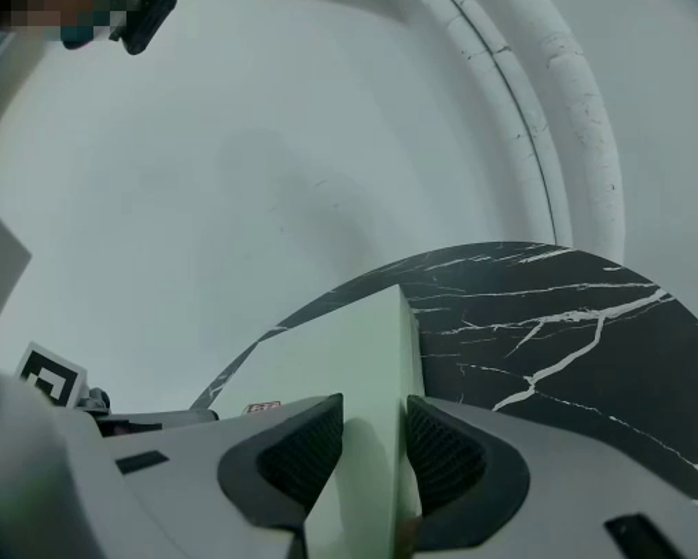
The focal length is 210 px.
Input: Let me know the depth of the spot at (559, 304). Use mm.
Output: 139 mm
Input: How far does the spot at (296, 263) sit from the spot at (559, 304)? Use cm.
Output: 57.7 cm
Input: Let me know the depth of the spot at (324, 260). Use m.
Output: 0.607 m
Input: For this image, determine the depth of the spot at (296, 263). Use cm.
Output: 59.2 cm
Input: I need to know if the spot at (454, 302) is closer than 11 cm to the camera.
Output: no
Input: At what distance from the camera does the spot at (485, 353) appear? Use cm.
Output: 15.3 cm
